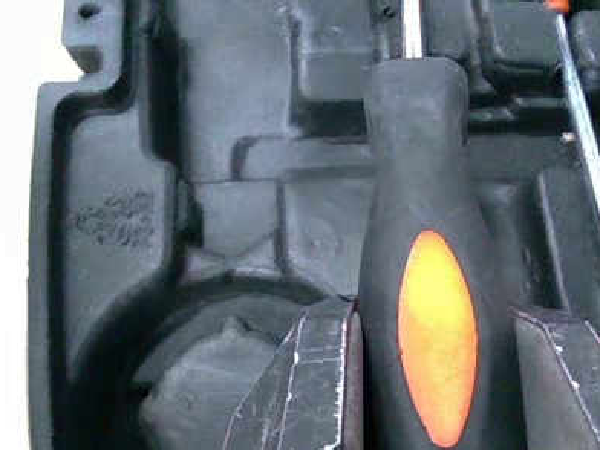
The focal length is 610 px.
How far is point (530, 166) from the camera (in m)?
0.14
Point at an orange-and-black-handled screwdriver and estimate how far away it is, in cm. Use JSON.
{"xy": [446, 401], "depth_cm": 8.1}
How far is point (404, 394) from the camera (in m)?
0.08
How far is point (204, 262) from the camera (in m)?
0.12
